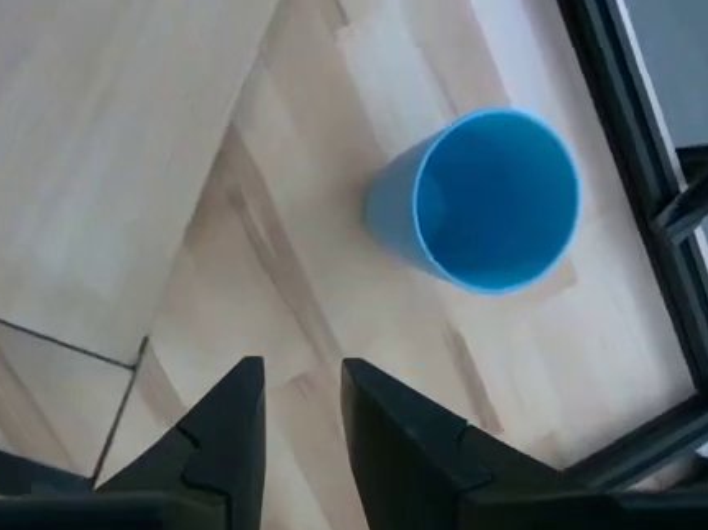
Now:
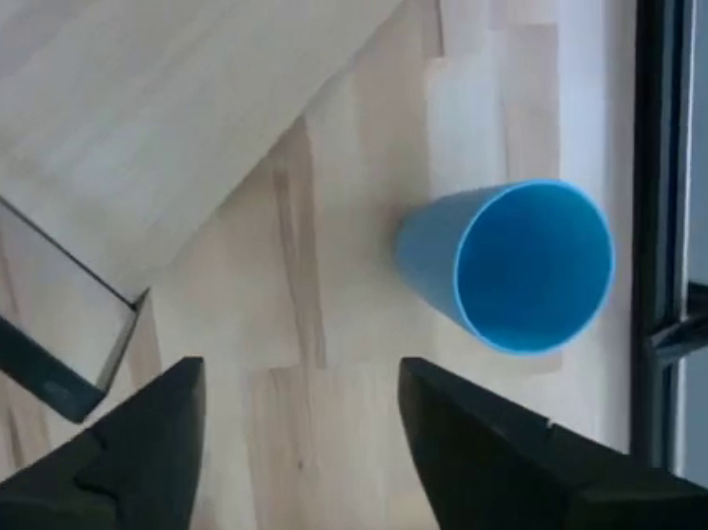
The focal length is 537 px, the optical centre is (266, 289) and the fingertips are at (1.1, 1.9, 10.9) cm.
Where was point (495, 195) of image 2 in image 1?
[431, 144]
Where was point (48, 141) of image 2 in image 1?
[3, 237]
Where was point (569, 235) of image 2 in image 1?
[523, 156]
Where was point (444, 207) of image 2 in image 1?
[398, 166]
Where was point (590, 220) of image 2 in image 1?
[537, 137]
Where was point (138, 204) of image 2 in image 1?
[106, 266]
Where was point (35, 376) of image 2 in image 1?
[19, 484]
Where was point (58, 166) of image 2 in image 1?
[19, 258]
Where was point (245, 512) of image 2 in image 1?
[313, 513]
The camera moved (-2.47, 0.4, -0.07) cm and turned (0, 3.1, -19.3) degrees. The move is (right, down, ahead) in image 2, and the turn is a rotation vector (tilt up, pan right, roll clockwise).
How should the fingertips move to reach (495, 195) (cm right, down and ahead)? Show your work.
Same point in image 1: (431, 144)
Lens distortion: small
Corrected for the turn = (431, 144) rotated by (0, -3.1, 19.3) degrees = (438, 203)
Shift in x = 438 - 495 = -57 px
Pixels from centre = 438 - 266 = 172 px
Depth = (focal length * move right - pixels from centre * move ahead) / shift = (537 * (-2.47) - 172 * (-0.07)) / (-57) = (-1326.39 - (-12.04)) / (-57) = -1314.35 / (-57) = 23.1 cm
Right of the camera = (x - centre x) * depth / focal length = (495 - 266) * 23.1 / 537 = 9.9 cm
Down from the camera = (y - centre y) * depth / focal length = (195 - 289) * 23.1 / 537 = -4.0 cm
Offset = (right, down, depth) - fingertips = (9.9, -4.0, 23.1) - (1.1, 1.9, 10.9) = (8.8, -5.9, 12.2) cm
Between the fingers? no
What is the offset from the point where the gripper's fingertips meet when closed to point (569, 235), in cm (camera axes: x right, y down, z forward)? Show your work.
Same point in image 1: (523, 156)
Lens distortion: small
Corrected for the turn = (523, 156) rotated by (0, -3.1, 19.3) degrees = (517, 245)
Shift in x = 517 - 569 = -52 px
Pixels from centre = 517 - 266 = 251 px
Depth = (focal length * move right - pixels from centre * move ahead) / shift = (537 * (-2.47) - 251 * (-0.07)) / (-52) = (-1326.39 - (-17.57)) / (-52) = -1308.82 / (-52) = 25.2 cm
Right of the camera: about 14.4 cm
Down from the camera: about -2.5 cm
Offset = (right, down, depth) - fingertips = (14.4, -2.5, 25.2) - (1.1, 1.9, 10.9) = (13.3, -4.4, 14.3) cm
Between the fingers? no
